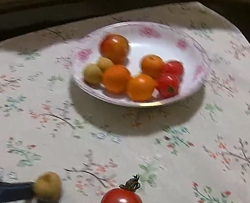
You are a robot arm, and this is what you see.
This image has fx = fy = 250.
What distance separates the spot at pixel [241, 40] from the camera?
42 centimetres
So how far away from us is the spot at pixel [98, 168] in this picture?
26 centimetres
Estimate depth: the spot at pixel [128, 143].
28 centimetres
